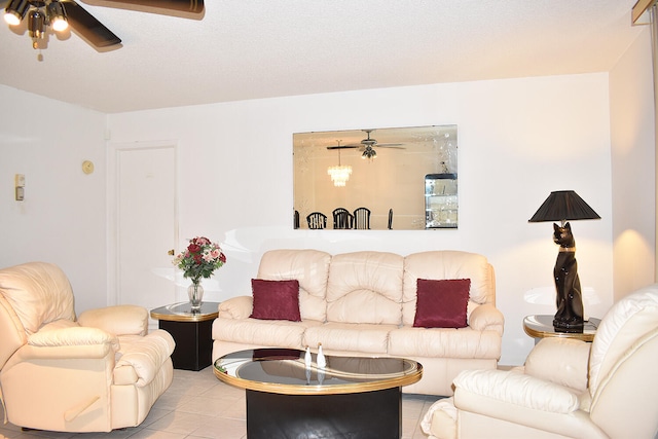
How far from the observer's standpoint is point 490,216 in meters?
4.52

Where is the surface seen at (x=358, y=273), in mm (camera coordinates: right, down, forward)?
(260, 483, 4312)

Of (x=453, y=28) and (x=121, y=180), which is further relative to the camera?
(x=121, y=180)

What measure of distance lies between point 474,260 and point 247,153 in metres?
2.63

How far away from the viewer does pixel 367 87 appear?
15.6 ft

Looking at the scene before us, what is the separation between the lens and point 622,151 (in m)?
3.92

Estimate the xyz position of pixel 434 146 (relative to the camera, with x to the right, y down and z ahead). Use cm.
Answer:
(101, -70, 465)

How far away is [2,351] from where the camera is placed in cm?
295

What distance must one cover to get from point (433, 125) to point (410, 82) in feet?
1.51

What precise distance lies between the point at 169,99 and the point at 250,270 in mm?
2009

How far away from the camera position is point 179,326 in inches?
176

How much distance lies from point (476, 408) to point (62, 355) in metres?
2.34

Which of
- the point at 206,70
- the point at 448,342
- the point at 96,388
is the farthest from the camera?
the point at 206,70

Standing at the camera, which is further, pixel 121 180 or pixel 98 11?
pixel 121 180

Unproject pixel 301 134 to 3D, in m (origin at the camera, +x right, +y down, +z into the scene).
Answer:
(-0.28, -0.88, 5.05)

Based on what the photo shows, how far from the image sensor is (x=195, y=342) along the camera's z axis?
14.5 ft

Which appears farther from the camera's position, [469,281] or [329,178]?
[329,178]

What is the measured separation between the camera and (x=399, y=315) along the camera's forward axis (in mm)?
4102

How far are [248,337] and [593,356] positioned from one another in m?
2.73

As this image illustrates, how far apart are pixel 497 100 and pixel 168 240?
150 inches

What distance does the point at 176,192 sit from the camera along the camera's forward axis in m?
5.52

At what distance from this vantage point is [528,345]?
4422mm

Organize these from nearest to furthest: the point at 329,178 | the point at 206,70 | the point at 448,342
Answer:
the point at 448,342 → the point at 206,70 → the point at 329,178
